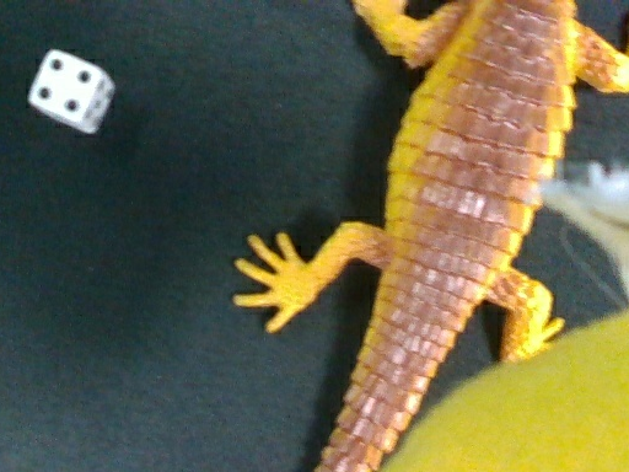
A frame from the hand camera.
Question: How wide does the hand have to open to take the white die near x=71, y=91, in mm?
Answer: Approximately 21 millimetres

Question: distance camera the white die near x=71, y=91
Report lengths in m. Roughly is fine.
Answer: Approximately 0.20 metres

